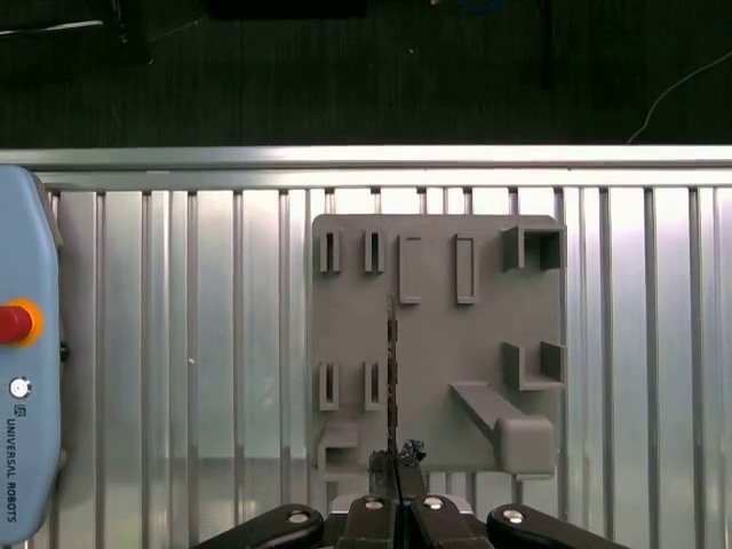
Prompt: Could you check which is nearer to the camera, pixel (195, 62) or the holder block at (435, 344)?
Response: The holder block at (435, 344)

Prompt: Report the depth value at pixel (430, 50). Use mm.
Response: 1209 millimetres

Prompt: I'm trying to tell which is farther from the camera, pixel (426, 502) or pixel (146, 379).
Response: Pixel (146, 379)

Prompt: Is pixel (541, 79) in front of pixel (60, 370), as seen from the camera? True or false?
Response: False

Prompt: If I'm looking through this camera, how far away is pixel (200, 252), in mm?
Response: 387 millimetres

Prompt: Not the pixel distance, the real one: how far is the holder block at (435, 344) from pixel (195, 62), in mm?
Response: 1150 millimetres

